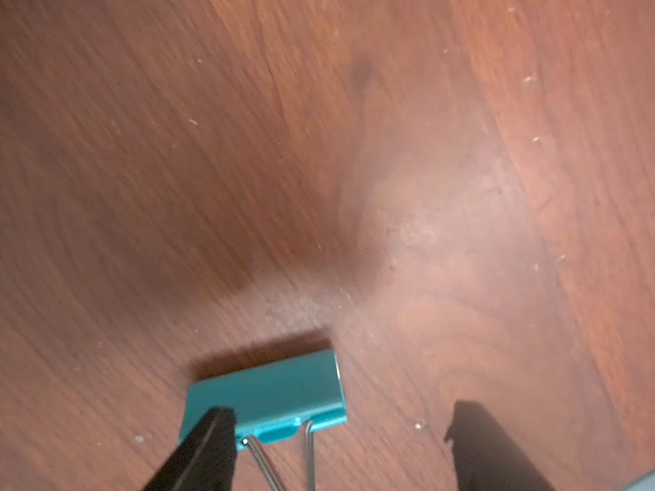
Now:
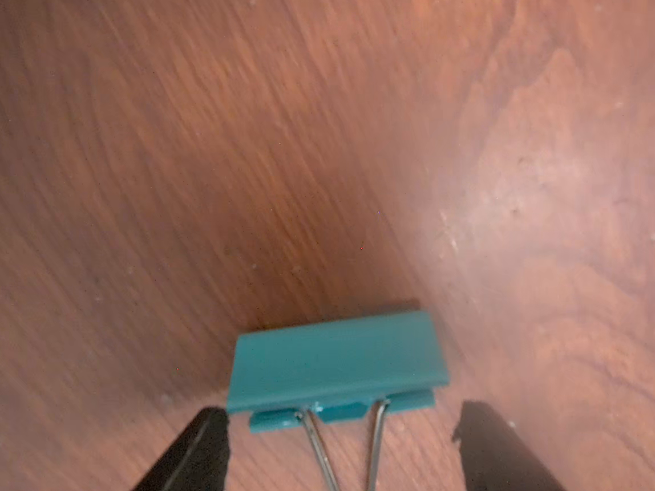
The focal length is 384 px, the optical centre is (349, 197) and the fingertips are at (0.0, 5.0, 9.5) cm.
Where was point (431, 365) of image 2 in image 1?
[344, 389]
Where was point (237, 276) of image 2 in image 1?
[185, 339]
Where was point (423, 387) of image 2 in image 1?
[339, 407]
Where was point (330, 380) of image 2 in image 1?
[266, 409]
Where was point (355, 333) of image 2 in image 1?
[279, 373]
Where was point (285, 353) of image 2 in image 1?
[226, 395]
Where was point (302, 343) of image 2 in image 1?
[238, 385]
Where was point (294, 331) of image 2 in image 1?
[233, 375]
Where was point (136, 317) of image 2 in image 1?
[108, 380]
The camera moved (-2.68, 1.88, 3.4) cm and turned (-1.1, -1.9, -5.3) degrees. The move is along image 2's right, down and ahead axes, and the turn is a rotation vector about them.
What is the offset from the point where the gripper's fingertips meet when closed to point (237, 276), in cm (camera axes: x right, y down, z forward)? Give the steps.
Match in image 1: (185, 339)
Lens distortion: small
Without the rotation = (185, 339) rotated by (1.1, 1.9, 5.3) degrees = (189, 314)
Parallax in x = 189 - 237 = -48 px
Pixels from centre = 189 - 349 = -160 px
Depth = (focal length · move right - pixels from centre · move ahead) / parallax = (384 · (-2.68) - (-160) · 3.4) / (-48) = (-1029.12 - (-544)) / (-48) = -485.12 / (-48) = 10.1 cm
Right of the camera ≈ -2.9 cm
Down from the camera ≈ 1.9 cm
From the fingertips = (right, down, depth) - fingertips = (-2.9, 1.9, 10.1) - (0.0, 5.0, 9.5) = (-2.9, -3.1, 0.6) cm
If I closed now, would that point be between the fingertips? no
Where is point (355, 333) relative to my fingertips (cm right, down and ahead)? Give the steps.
Match in image 1: (279, 373)
Lens distortion: small
Without the rotation = (279, 373) rotated by (1.1, 1.9, 5.3) degrees = (277, 357)
Parallax in x = 277 - 355 = -78 px
Pixels from centre = 277 - 349 = -72 px
Depth = (focal length · move right - pixels from centre · move ahead) / parallax = (384 · (-2.68) - (-72) · 3.4) / (-78) = (-1029.12 - (-244.8)) / (-78) = -784.32 / (-78) = 10.1 cm
Right of the camera ≈ 0.2 cm
Down from the camera ≈ 3.3 cm
From the fingertips = (right, down, depth) - fingertips = (0.2, 3.3, 10.1) - (0.0, 5.0, 9.5) = (0.2, -1.7, 0.6) cm
If I closed now, would that point be between the fingertips? maybe
